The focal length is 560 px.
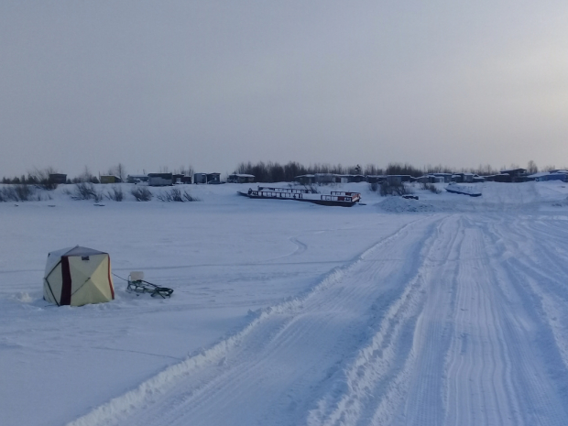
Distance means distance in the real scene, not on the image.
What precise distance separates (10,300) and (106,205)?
131 feet

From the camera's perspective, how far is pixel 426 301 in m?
11.1

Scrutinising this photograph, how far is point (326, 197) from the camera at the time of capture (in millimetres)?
52978

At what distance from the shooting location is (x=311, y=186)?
253 feet

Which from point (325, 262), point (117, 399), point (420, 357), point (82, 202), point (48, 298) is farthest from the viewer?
point (82, 202)

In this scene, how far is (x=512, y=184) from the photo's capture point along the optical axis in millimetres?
74162

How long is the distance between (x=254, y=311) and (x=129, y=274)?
474cm

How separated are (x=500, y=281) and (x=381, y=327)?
5.87 metres

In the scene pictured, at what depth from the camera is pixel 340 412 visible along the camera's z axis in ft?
18.1

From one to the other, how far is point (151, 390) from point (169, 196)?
166 ft

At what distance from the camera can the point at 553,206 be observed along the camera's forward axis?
5133 centimetres

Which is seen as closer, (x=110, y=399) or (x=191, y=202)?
(x=110, y=399)

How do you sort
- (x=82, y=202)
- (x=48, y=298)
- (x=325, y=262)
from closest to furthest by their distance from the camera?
(x=48, y=298) → (x=325, y=262) → (x=82, y=202)

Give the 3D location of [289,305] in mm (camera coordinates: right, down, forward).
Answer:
(113, 1748, 10631)

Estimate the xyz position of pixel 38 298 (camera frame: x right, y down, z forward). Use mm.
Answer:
(-4865, 1688, 11269)

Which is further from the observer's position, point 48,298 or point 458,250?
point 458,250

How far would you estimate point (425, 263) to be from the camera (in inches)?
653

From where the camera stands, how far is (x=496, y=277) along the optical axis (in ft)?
46.4

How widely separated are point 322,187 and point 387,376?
73372 mm

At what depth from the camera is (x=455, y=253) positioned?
62.7 ft

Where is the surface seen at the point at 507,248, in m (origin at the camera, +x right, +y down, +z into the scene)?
(7.98, 1.28, 19.98)

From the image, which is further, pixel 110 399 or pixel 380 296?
pixel 380 296

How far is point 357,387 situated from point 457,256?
1309 centimetres
